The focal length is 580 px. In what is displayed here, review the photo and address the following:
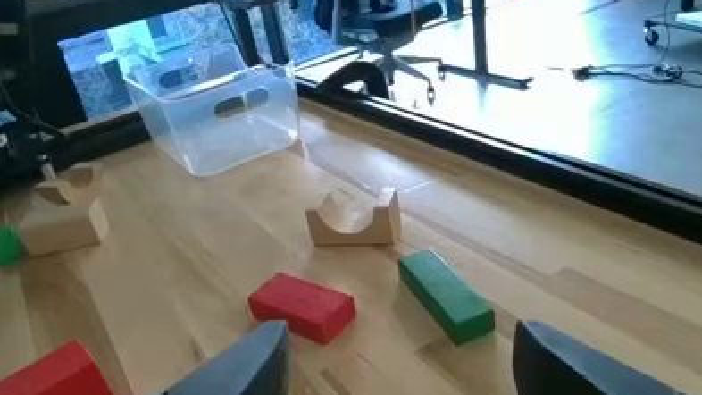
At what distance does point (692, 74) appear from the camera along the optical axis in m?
3.042

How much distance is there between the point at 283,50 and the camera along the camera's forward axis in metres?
3.738

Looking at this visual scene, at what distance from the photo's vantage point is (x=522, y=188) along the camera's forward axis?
45.3cm

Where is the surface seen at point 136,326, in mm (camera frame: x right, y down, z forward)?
(-140, 84, 374)

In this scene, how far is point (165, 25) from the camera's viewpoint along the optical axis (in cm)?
114.5

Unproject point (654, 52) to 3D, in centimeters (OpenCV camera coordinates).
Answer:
(174.3, -82.4, 338.1)

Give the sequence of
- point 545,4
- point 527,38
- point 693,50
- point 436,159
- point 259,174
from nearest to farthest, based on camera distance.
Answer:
point 436,159 < point 259,174 < point 693,50 < point 527,38 < point 545,4

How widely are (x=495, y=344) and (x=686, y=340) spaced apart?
0.094 metres

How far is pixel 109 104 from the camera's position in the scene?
105.0cm

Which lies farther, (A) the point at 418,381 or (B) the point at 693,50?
(B) the point at 693,50

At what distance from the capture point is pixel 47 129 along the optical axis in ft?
2.240

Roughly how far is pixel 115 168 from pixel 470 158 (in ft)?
1.283

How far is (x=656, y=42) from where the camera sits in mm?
3513

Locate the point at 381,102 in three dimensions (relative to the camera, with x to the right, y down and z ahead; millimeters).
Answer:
(34, -102, 648)

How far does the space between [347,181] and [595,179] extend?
204mm

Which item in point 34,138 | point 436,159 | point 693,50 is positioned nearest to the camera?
point 436,159

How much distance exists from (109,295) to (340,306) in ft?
0.608

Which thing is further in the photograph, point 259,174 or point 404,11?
point 404,11

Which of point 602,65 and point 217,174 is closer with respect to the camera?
point 217,174

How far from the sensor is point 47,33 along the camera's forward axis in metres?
0.971

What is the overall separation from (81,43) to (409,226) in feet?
2.721

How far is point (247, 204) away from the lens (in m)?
0.509

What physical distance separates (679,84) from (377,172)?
2.977 metres
